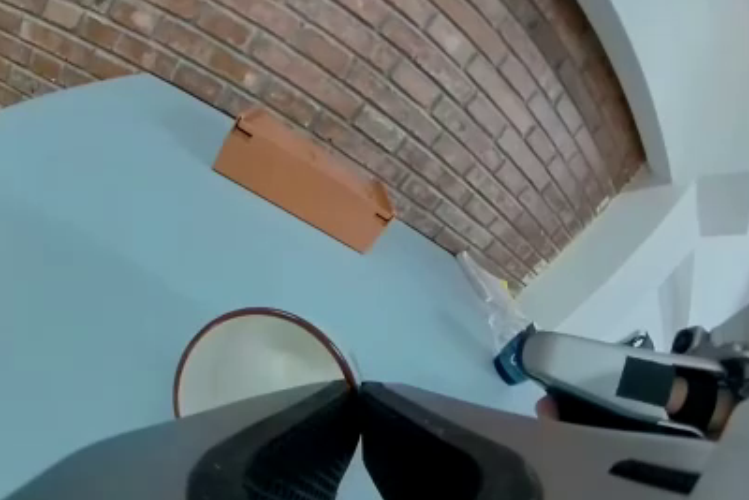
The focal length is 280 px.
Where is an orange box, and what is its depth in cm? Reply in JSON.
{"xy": [302, 182], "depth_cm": 34.9}
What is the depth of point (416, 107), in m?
0.543
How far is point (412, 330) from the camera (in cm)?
34.9
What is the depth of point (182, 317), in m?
0.177
